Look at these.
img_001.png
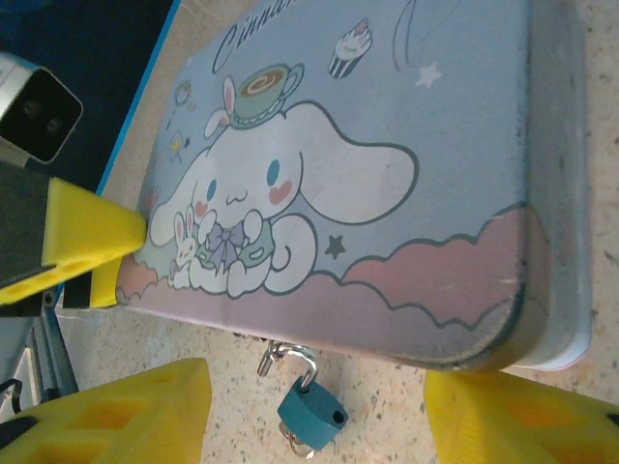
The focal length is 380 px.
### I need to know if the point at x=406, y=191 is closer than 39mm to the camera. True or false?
false

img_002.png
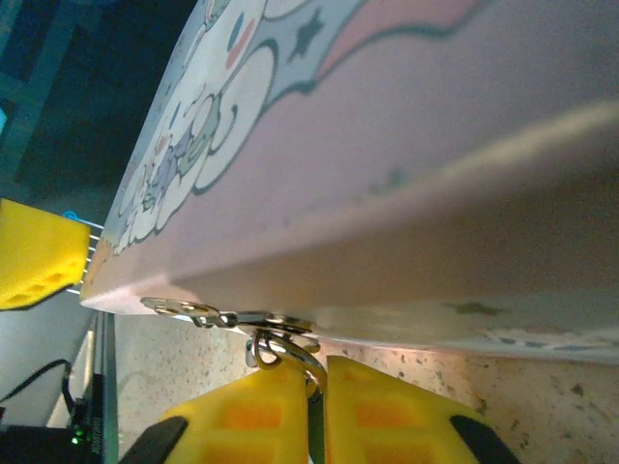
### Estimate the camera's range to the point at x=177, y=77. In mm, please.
120mm

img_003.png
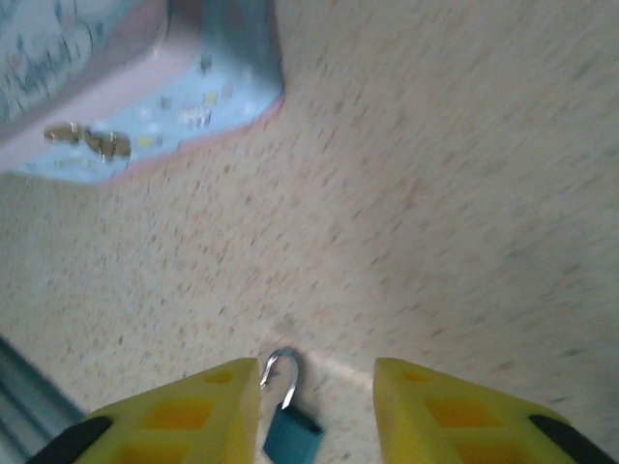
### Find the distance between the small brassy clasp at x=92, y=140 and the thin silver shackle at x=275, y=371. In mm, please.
145mm

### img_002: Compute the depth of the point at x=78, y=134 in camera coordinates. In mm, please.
537mm

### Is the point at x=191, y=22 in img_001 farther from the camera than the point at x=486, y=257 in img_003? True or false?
true

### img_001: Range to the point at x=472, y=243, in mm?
62mm

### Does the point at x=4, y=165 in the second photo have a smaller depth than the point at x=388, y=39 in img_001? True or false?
false

